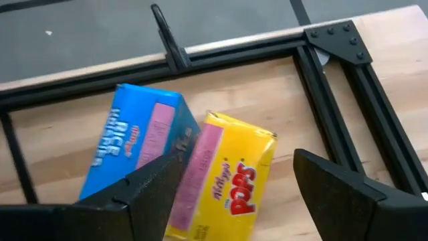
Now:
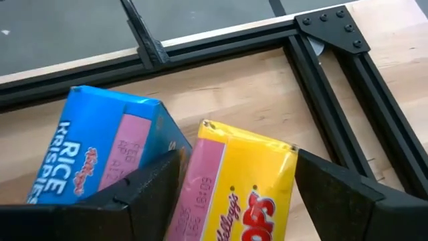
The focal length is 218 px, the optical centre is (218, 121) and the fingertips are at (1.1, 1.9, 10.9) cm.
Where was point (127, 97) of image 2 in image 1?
[157, 91]
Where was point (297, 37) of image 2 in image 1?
[305, 48]
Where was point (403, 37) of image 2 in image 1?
[409, 50]
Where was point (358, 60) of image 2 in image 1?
[360, 70]
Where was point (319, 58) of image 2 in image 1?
[324, 67]
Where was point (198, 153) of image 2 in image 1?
[205, 134]
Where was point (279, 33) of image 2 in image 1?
[289, 44]
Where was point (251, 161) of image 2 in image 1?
[242, 141]
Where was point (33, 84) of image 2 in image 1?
[86, 79]
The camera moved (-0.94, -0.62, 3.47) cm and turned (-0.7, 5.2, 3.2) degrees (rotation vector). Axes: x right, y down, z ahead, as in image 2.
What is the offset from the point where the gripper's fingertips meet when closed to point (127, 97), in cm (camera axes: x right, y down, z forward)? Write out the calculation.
Match in image 1: (157, 91)
Lens distortion: small
Without the rotation = (157, 91) rotated by (0.7, -5.2, -3.2) degrees = (133, 91)
Disparity in x = 133 − 127 = 6 px, too small to triangulate
Depth ≈ 9.0 cm
Right of the camera = (x − centre x) × depth / focal length = (127 − 218) × 9.0 / 218 = -3.8 cm
Down from the camera = (y − centre y) × depth / focal length = (97 − 121) × 9.0 / 218 = -1.0 cm
Offset = (right, down, depth) − fingertips = (-3.8, -1.0, 9.0) − (1.1, 1.9, 10.9) = (-4.9, -2.9, -1.9) cm
Is that point where the fingertips would close? no
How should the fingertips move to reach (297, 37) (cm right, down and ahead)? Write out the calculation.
Match in image 1: (305, 48)
Lens distortion: small
Without the rotation = (305, 48) rotated by (0.7, -5.2, -3.2) degrees = (279, 43)
Disparity in x = 279 − 297 = -18 px
Pixels from centre = 279 − 218 = 61 px
Depth = (focal length × move right − pixels from centre × move ahead) / disparity = (218 × (-0.94) − 61 × 3.47) / (-18) = (-204.92 − 211.67) / (-18) = -416.59 / (-18) = 23.1 cm
Right of the camera = (x − centre x) × depth / focal length = (297 − 218) × 23.1 / 218 = 8.4 cm
Down from the camera = (y − centre y) × depth / focal length = (37 − 121) × 23.1 / 218 = -8.9 cm
Offset = (right, down, depth) − fingertips = (8.4, -8.9, 23.1) − (1.1, 1.9, 10.9) = (7.3, -10.8, 12.2) cm
Is that point where the fingertips would close? no
